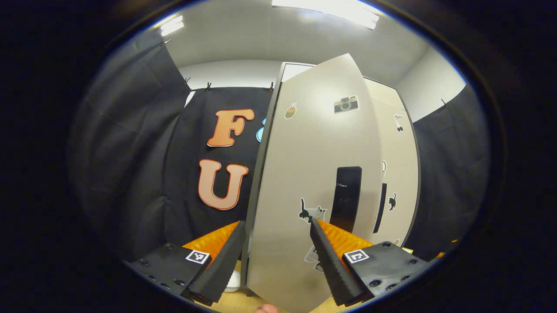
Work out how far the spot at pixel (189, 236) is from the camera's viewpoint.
0.725 m
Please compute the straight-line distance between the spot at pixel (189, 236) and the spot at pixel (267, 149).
0.993 m
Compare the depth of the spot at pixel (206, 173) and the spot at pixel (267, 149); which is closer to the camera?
the spot at pixel (267, 149)
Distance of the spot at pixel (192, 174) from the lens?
0.793 m
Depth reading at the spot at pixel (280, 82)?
0.424 m
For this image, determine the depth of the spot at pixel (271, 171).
0.328 m
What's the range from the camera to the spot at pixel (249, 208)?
0.329 m
